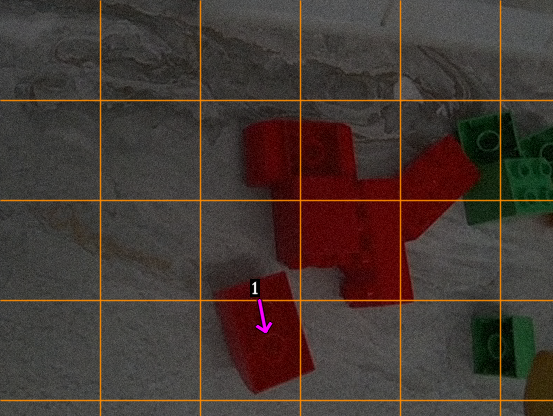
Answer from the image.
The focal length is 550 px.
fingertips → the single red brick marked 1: 16 centimeters
